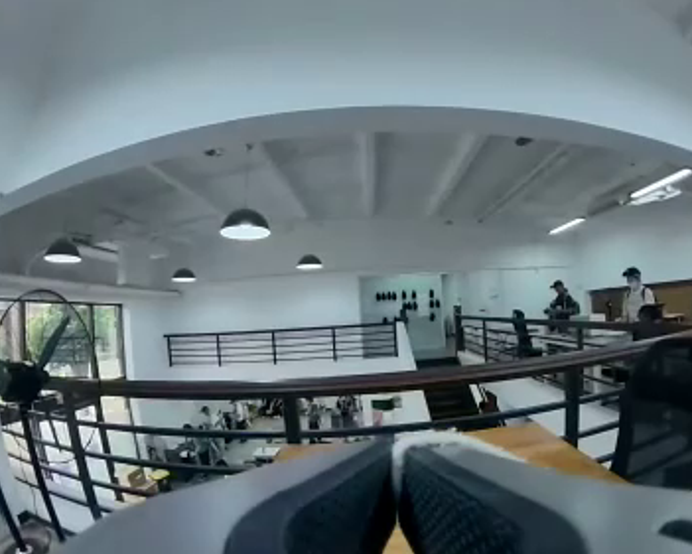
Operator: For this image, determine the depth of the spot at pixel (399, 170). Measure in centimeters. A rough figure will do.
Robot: 501 cm
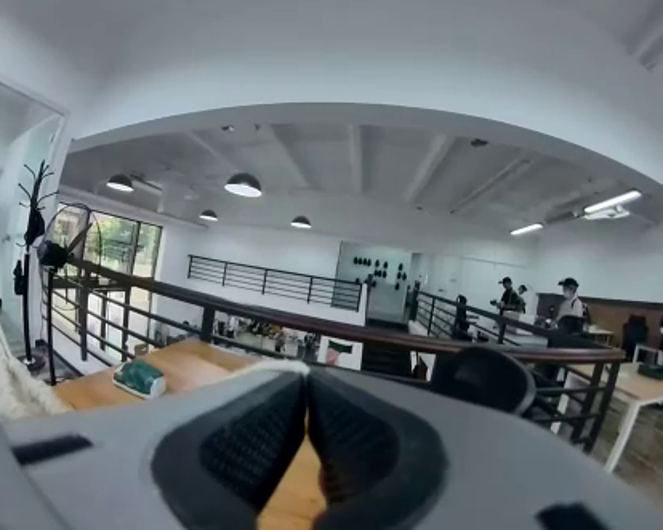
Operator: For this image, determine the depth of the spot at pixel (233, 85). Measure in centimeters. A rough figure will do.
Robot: 124 cm
